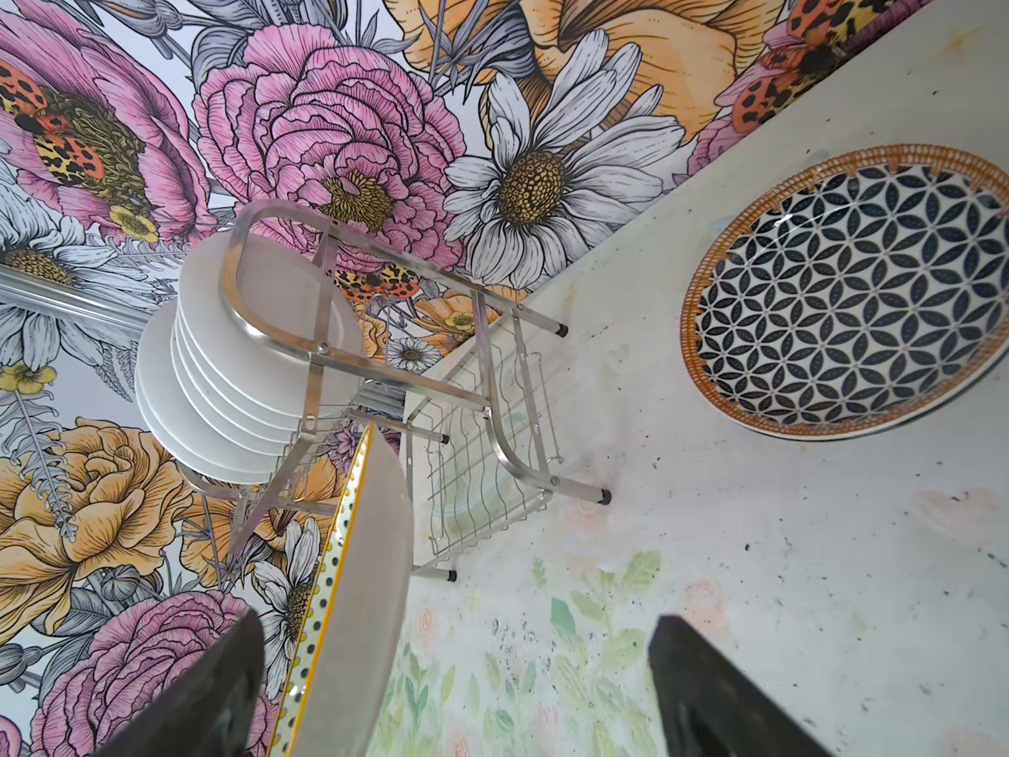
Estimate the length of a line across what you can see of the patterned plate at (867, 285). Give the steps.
Physical span ≈ 19.4 cm
Edges: (802, 172), (922, 412)
Apparent span = √((922 - 802)² + (412 - 172)²) = 268 px
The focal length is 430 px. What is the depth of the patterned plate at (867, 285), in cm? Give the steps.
Distance from the camera = focal length · physical span / apparent span = 430 · 19.4 / 268 = 31.1 cm
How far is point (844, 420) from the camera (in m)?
0.292
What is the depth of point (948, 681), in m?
0.249
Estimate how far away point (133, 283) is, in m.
0.750
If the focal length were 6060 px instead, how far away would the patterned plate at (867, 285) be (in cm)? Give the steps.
Distance from the camera = focal length · physical span / apparent span = 6060 · 19.4 / 268 = 438.7 cm
